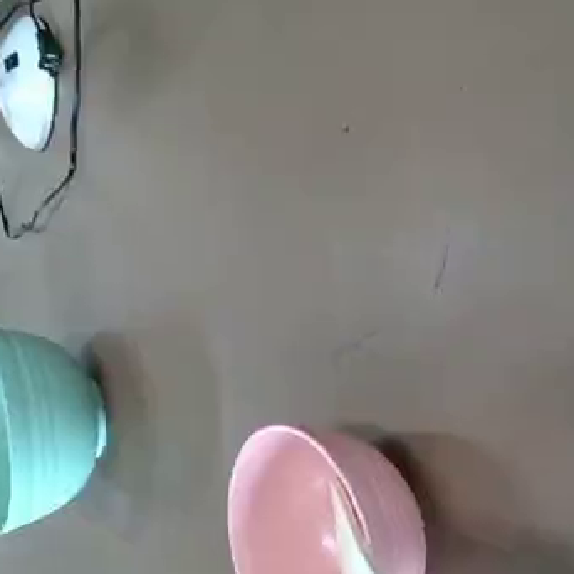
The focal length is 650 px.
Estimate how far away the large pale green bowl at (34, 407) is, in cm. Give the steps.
Physical size ≈ 16.9 cm
Opposite edges: (25, 334), (46, 514)
Size in pixels = √((46 - 25)² + (514 - 334)²) = 181 px
Depth = focal length × physical size / size in pixels = 650 × 16.9 / 181 = 60.7 cm
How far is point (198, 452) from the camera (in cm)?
49.8
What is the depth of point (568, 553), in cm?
25.7
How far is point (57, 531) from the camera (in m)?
0.821
